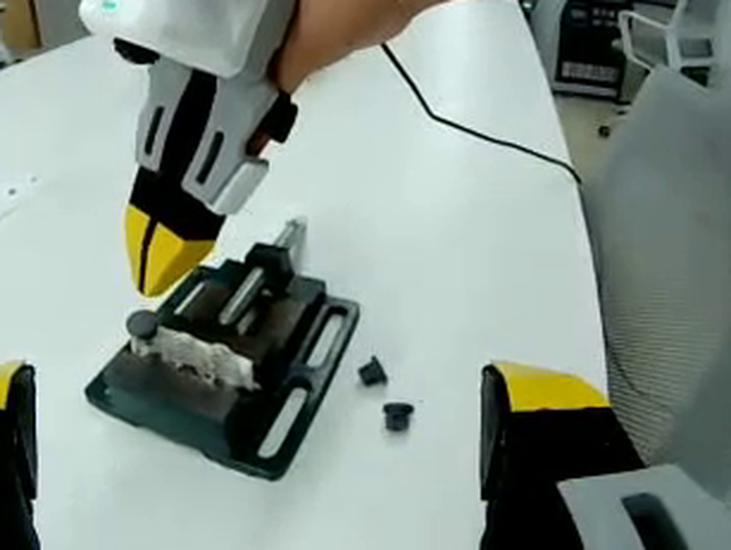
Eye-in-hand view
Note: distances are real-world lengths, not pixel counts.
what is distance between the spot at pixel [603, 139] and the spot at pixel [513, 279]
2.306 metres

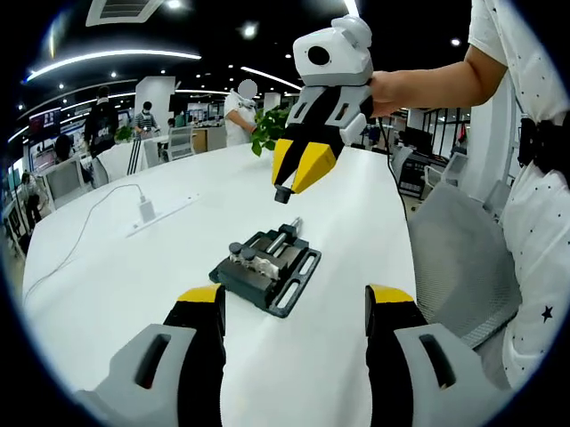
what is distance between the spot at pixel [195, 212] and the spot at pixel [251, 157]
0.678 metres

